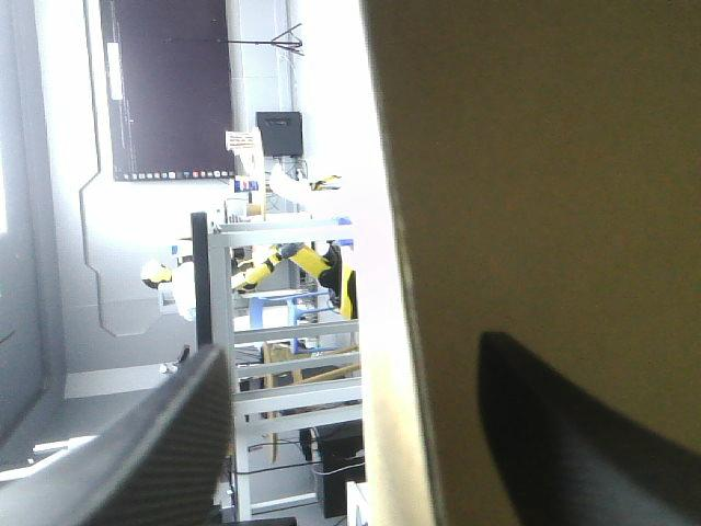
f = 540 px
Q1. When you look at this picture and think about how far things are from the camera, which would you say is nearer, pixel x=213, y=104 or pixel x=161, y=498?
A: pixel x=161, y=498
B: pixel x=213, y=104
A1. A

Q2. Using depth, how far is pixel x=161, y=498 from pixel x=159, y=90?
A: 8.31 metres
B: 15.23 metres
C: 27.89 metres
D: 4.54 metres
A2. D

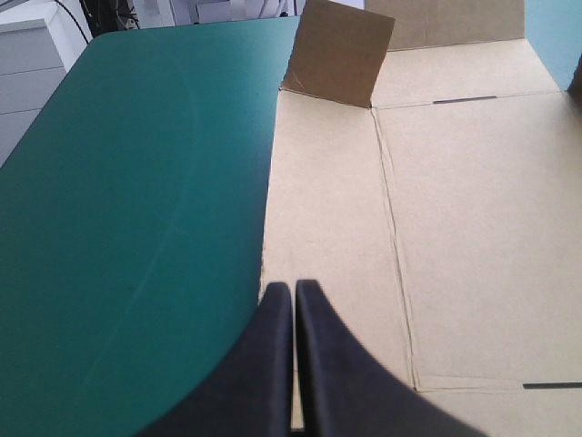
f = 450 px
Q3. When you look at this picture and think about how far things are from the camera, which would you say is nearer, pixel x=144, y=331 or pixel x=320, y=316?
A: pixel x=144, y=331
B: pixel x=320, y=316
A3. B

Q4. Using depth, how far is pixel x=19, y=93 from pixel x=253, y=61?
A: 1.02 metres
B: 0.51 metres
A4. A

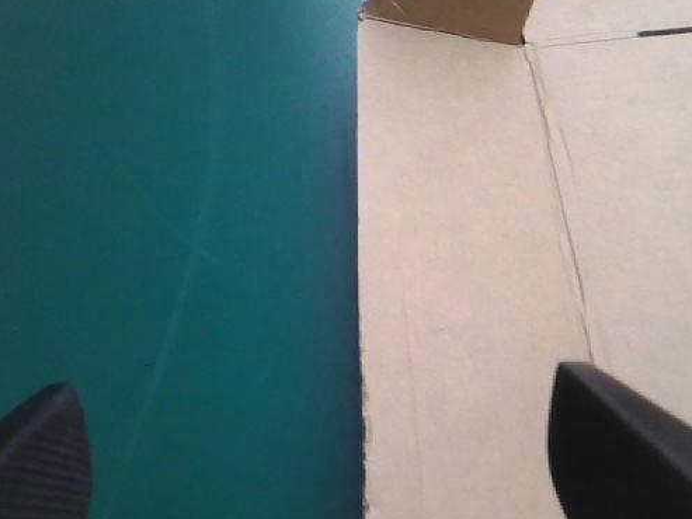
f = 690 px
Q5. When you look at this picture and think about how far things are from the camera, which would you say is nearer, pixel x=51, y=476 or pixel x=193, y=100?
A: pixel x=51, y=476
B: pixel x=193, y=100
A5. A

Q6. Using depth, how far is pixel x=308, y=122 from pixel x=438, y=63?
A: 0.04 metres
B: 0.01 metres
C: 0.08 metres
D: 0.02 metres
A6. C

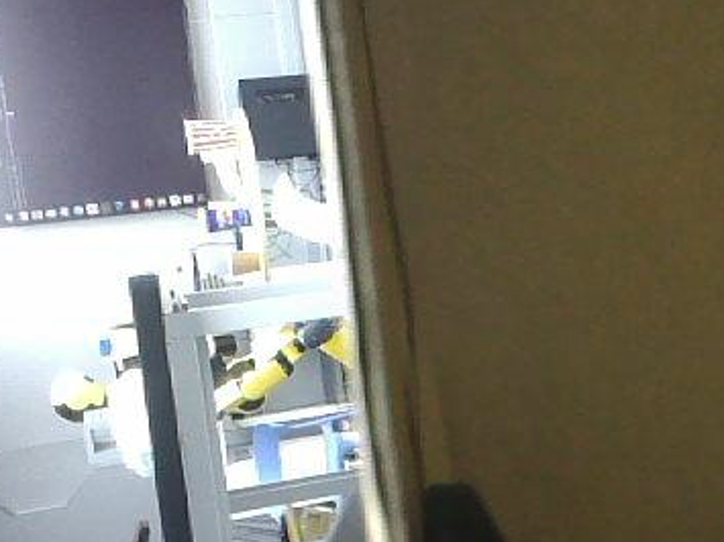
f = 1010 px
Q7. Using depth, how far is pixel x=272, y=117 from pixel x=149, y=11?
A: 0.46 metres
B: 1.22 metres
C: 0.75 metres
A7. C

